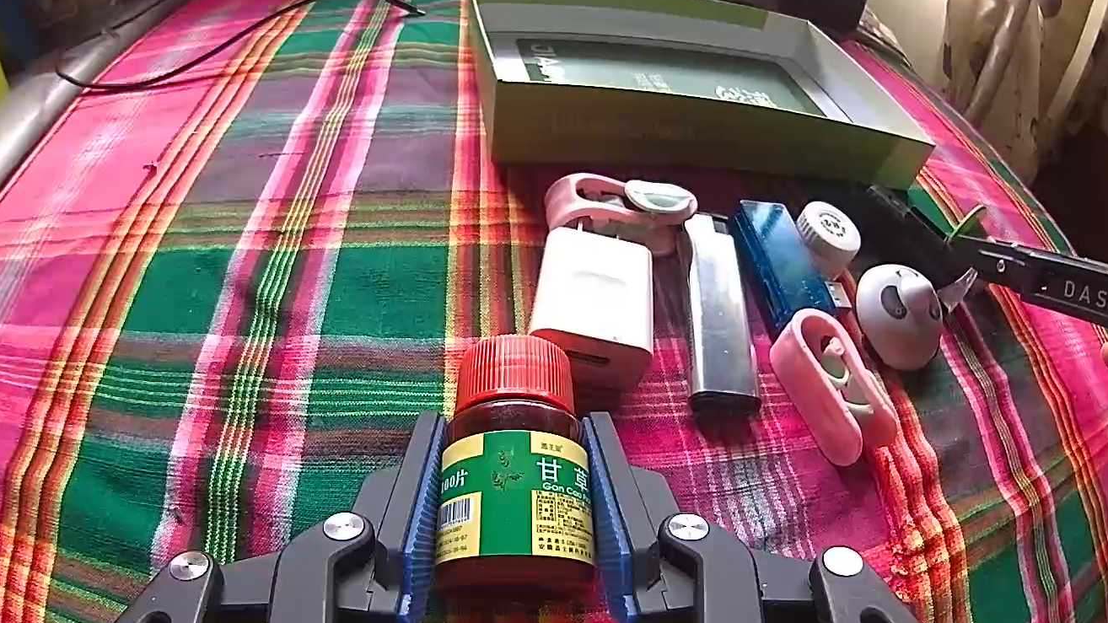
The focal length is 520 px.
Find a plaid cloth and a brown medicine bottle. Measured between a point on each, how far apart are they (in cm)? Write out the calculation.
Plaid cloth: at (208, 313), depth ≈ 14.8 cm
Brown medicine bottle: at (513, 515), depth ≈ 8.4 cm
Gap in the image plane ≈ 10.3 cm
Depth gap = 14.8 - 8.4 = 6.4 cm
Straight-line distance = sqrt(gap in the image plane^2 + depth gap^2) = sqrt(10.3^2 + 6.4^2) = 12.1 cm
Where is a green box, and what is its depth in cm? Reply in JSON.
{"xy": [780, 81], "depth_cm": 28.9}
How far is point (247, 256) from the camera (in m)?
0.164
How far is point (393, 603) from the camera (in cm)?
6.5
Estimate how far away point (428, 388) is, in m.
0.138
